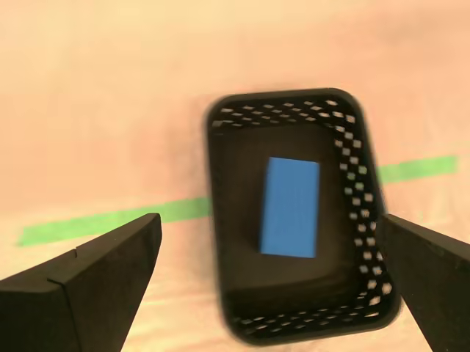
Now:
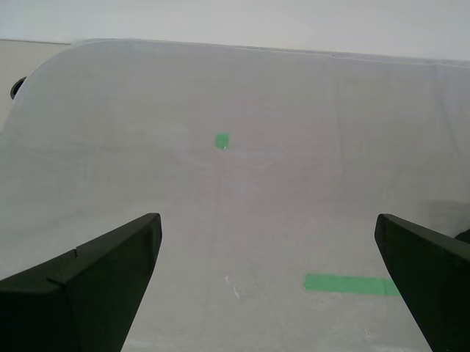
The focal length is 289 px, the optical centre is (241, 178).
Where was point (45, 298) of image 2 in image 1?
on the gripper
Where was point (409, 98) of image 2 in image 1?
out of view
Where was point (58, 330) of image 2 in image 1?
on the gripper
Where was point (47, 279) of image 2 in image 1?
on the gripper
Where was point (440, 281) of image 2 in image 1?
on the gripper
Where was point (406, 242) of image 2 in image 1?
on the gripper
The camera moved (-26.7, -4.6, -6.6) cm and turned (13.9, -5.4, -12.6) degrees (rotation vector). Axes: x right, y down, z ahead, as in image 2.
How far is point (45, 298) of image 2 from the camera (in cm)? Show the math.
Match in image 1: it moves with the camera, so can't triangulate
Depth by eye: about 5.3 cm
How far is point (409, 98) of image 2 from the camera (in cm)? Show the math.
Match in image 1: out of view, so can't triangulate
Depth by eye: about 45.7 cm
